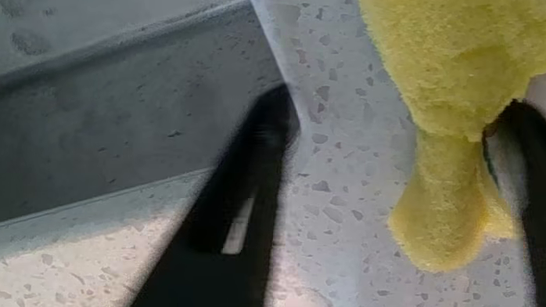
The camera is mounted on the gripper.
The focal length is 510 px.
<question>Report the depth value at the surface at (328, 269). [metres]</question>
<answer>0.160</answer>
<question>Which is closest to the camera between the speckled counter at (317, 286) and the surface at (84, 37)?</question>
<answer>speckled counter at (317, 286)</answer>
<question>the surface at (330, 239) vs the surface at (213, 306), which is further away</question>
<answer>surface at (330, 239)</answer>
<question>I need to know if the surface at (41, 80) is closer than 0.3 m to the camera.</question>
<answer>no</answer>
